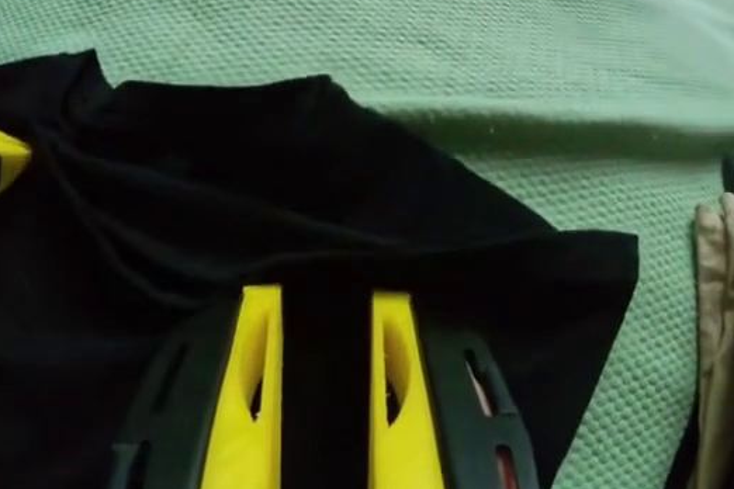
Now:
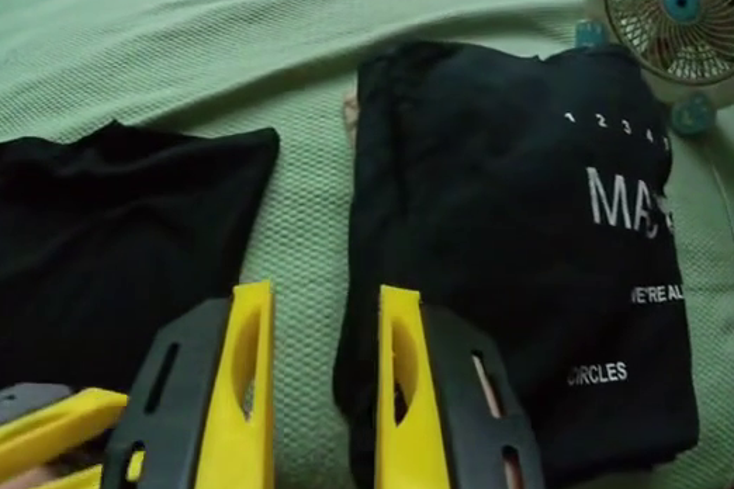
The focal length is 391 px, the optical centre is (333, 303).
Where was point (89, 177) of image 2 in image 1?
[266, 186]
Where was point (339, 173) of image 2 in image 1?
[680, 350]
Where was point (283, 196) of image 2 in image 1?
[615, 366]
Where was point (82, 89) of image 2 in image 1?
out of view
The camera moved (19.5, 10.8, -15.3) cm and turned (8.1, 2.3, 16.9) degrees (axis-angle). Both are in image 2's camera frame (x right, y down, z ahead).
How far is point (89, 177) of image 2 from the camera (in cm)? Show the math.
In image 1: (266, 186)
Lens distortion: too large to triangulate
Depth: about 33.7 cm
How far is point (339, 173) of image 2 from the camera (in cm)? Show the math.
In image 1: (680, 350)
Lens distortion: too large to triangulate
Depth: about 33.6 cm
